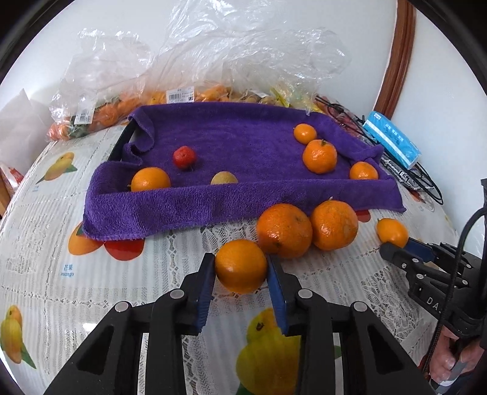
- required jaw opening for the round orange seen at (x=285, y=229): 4 cm
- farther object (the round orange seen at (x=285, y=229) | the purple towel): the purple towel
